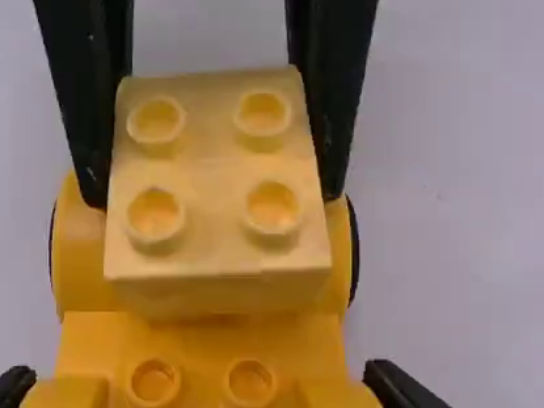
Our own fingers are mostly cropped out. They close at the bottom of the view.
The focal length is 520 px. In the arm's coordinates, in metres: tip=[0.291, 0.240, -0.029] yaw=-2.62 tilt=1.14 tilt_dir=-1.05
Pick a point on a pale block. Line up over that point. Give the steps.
Pale block: pixel (214, 179)
Spot straight below the gripper: (203, 392)
Gap right in the image ≈ 0.002 m
Gap up in the image ≈ 0.023 m
Image right, in the arm's axes = (cos(yaw), sin(yaw)) = (cos(-2.62), sin(-2.62)) = (-0.867, -0.498)
Image up, in the arm's axes = (-sin(yaw), cos(yaw)) = (0.498, -0.867)
Move = gap right * image right + gap up * image up = 0.002 * (-0.867, -0.498) + 0.023 * (0.498, -0.867) = (0.010, -0.021) m
Goal = tip + move = (0.291, 0.240) + (0.010, -0.021) = (0.301, 0.219) m
Length of the move = sqrt(0.010^2 + (-0.021)^2) = 0.023 m
Lined up before the move (within 0.02 m)? 0.023 >= 0.02, so no
